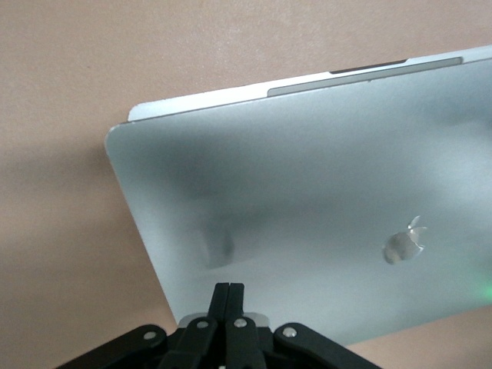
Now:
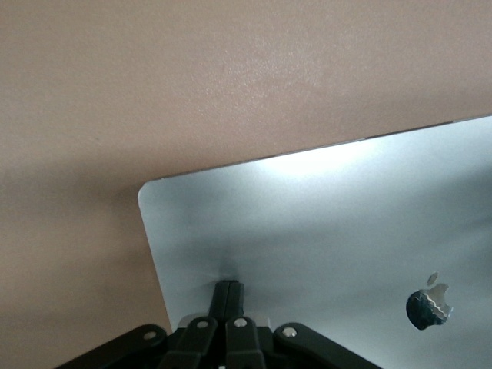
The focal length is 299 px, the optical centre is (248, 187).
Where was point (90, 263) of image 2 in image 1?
[86, 181]
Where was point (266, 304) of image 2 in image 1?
[241, 221]
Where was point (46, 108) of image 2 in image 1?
[40, 35]
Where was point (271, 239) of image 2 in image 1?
[245, 162]
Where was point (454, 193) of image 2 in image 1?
[408, 126]
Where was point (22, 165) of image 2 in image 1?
[21, 90]
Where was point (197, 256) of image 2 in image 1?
[181, 175]
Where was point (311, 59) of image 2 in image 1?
out of view
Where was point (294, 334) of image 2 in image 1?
on the gripper
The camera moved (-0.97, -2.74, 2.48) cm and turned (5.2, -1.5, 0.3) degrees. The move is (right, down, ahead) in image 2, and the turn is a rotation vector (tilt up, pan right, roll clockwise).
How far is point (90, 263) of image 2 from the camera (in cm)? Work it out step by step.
In image 1: (86, 181)
Lens distortion: small
Without the rotation = (86, 181) rotated by (-5.2, 1.5, -0.3) degrees = (96, 209)
Parallax in y = 209 - 263 = -54 px
Pixels from centre = 209 - 187 = 22 px
Depth = (focal length · move down - pixels from centre · move ahead) / parallax = (299 · (-2.74) - 22 · 2.48) / (-54) = (-819.26 - 54.56) / (-54) = -873.82 / (-54) = 16.2 cm
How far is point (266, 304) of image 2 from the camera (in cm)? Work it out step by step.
In image 1: (241, 221)
Lens distortion: small
Without the rotation = (241, 221) rotated by (-5.2, 1.5, -0.3) degrees = (249, 249)
Parallax in y = 249 - 304 = -55 px
Pixels from centre = 249 - 187 = 62 px
Depth = (focal length · move down - pixels from centre · move ahead) / parallax = (299 · (-2.74) - 62 · 2.48) / (-55) = (-819.26 - 153.76) / (-55) = -973.02 / (-55) = 17.7 cm
